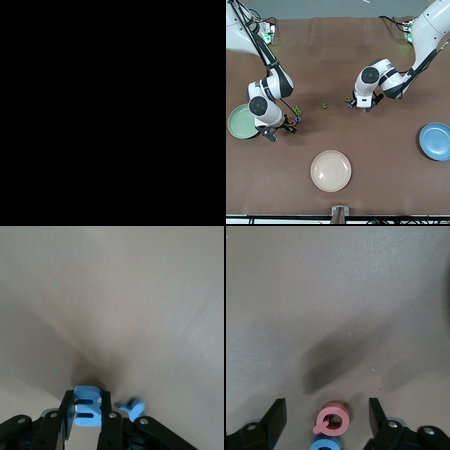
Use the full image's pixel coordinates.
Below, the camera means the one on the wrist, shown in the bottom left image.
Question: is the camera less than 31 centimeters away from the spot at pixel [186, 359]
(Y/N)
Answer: Y

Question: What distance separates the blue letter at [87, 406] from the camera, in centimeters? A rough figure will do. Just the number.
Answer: 15

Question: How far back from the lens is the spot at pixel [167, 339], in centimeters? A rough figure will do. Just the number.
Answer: 15

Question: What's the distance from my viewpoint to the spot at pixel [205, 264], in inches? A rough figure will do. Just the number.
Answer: 5

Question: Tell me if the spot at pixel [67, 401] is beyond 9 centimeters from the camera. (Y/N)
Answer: Y

